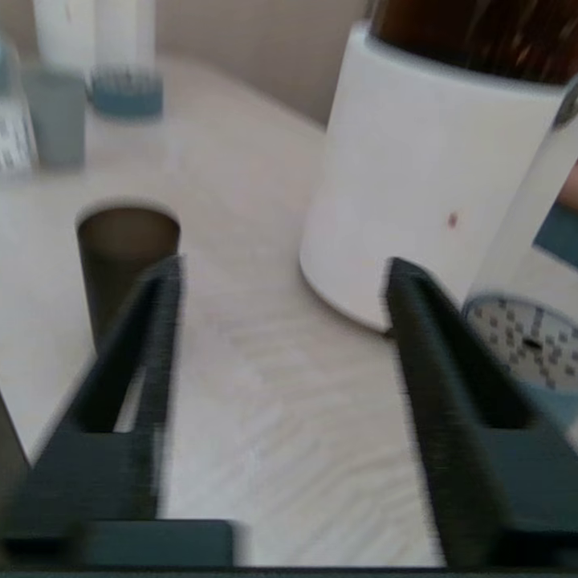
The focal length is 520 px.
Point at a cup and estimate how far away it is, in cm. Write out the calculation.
Location: (57, 89)
Edge pixels: (54, 71), (54, 168)
Apparent span = 168 - 71 = 97 px
Real span ~ 12.3 cm
Depth = focal length * real span / apparent span = 520 * 12.3 / 97 = 65.9 cm
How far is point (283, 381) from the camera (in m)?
0.45
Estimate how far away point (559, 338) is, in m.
0.46
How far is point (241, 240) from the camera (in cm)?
62.6
